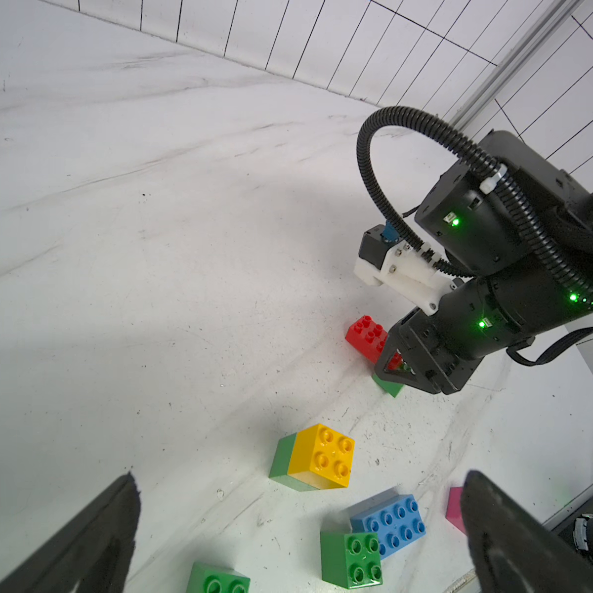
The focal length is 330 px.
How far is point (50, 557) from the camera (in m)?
0.062
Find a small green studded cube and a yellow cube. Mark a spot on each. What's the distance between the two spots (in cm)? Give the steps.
Small green studded cube: pixel (350, 550), depth ≈ 24.6 cm
Yellow cube: pixel (320, 460), depth ≈ 22.8 cm
Gap in the image plane ≈ 7.5 cm
Depth gap = 24.6 − 22.8 = 1.8 cm
Straight-line distance = √(gap in the image plane² + depth gap²) = √(7.5² + 1.8²) = 7.7 cm
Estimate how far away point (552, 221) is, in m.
0.181
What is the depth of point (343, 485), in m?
0.228
